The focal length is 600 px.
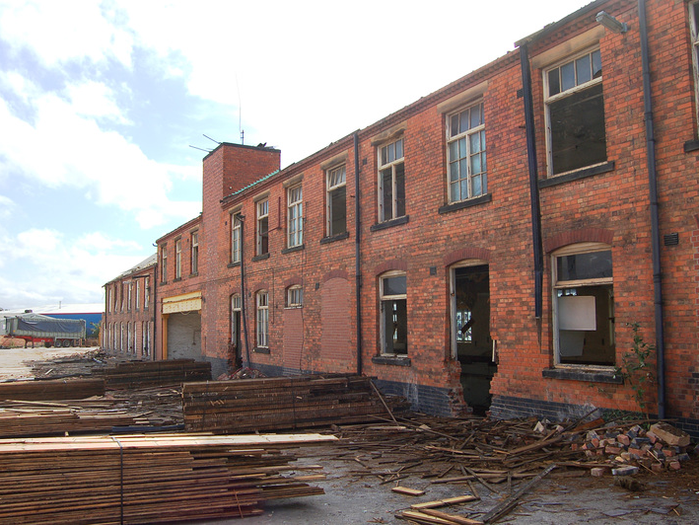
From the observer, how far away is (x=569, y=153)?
9896 millimetres

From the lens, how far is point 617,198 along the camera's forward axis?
344 inches

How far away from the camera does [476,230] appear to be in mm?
11227

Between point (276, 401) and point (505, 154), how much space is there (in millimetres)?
6071

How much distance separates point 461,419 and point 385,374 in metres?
2.80

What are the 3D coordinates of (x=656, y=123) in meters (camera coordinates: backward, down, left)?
(-8.28, -1.92, -4.25)

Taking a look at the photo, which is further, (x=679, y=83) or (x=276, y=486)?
(x=679, y=83)

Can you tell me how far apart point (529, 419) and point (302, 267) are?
927 centimetres

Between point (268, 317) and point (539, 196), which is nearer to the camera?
point (539, 196)

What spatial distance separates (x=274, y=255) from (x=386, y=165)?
21.2 ft

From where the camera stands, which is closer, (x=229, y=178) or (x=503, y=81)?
(x=503, y=81)

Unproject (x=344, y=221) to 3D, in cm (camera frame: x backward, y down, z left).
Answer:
(-1671, -113, 13)

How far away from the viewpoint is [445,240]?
1199cm

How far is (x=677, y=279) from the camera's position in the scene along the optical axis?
7.89 meters

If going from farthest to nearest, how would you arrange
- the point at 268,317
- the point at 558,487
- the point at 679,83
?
the point at 268,317 > the point at 679,83 > the point at 558,487

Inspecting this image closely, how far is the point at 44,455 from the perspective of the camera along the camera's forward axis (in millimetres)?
5633

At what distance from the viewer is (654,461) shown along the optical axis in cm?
713

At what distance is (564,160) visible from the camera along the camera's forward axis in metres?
9.94

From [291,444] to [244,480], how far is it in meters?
0.60

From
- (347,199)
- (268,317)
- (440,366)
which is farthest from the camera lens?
(268,317)

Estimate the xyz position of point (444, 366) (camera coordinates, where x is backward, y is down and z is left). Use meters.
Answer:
(-11.88, 2.05, -1.87)

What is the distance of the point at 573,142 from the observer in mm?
9872

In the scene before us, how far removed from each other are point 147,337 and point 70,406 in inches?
882
